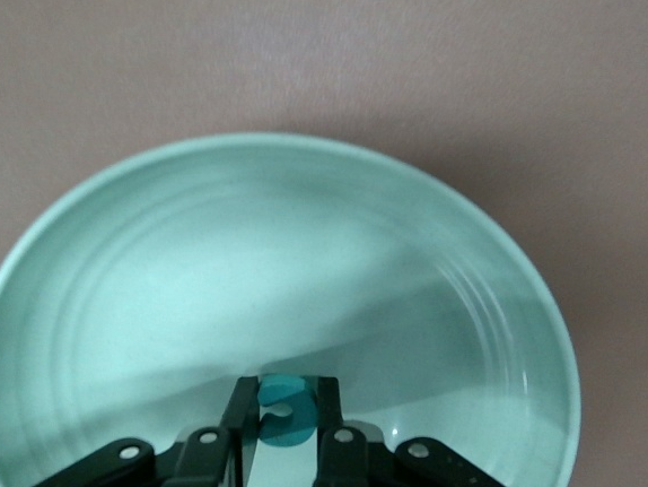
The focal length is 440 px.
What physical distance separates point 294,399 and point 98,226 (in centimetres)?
8.5

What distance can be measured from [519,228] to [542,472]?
0.083 m

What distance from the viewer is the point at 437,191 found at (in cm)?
11.8

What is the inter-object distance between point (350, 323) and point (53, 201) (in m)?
0.111

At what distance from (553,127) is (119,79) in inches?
5.54

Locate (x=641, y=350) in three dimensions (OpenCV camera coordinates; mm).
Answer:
(117, 39, 163)

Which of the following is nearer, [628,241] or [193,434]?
[193,434]

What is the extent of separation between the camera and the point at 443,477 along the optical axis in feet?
0.328

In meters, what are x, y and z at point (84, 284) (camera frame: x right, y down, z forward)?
(-0.081, 0.014, 0.146)

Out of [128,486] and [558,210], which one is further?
[558,210]

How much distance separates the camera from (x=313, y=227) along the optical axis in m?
0.145

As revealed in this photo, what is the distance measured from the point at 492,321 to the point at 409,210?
0.160 ft

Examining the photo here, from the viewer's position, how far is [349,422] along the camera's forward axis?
0.140 meters

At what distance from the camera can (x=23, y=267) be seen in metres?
0.129

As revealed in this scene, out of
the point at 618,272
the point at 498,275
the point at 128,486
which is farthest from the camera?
the point at 618,272

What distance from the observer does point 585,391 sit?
0.167 metres

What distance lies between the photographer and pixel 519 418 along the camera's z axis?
152mm

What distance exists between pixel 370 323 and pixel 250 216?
0.056 meters

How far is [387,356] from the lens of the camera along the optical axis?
15.8 cm

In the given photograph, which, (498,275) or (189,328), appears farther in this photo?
(189,328)

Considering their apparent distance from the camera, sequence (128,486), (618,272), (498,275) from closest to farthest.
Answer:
(128,486) → (498,275) → (618,272)

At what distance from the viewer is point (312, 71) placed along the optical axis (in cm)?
13.7

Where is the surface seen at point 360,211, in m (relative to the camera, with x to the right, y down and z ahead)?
(0.012, -0.010, 0.140)
